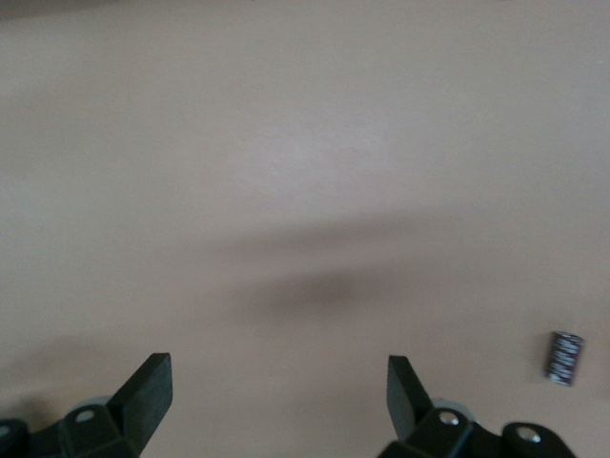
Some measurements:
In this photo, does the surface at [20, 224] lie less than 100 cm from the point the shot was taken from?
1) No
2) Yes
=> 2)
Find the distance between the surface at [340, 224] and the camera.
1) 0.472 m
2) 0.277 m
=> 1)
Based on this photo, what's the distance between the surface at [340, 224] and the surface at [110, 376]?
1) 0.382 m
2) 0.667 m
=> 1)
